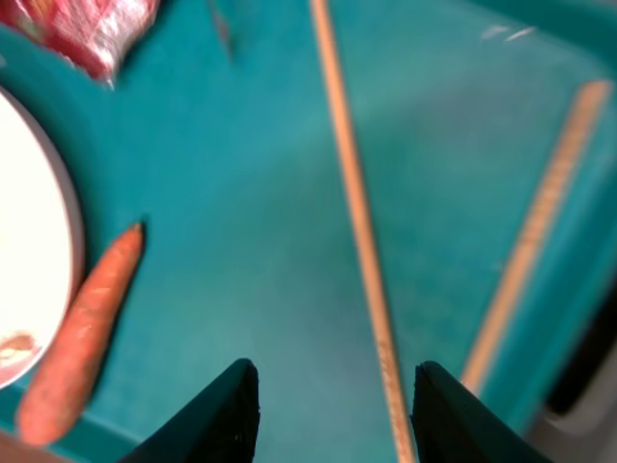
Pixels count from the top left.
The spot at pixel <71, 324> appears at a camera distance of 8.4 in.
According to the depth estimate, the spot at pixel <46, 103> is 8.3 in from the camera.
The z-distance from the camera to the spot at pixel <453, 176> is 7.2 in.
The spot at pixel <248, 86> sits 7.6 in from the camera.
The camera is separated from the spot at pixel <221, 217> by 8.1 in.
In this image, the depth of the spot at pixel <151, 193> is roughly 8.3 in.
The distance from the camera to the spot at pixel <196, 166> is 8.0 in.
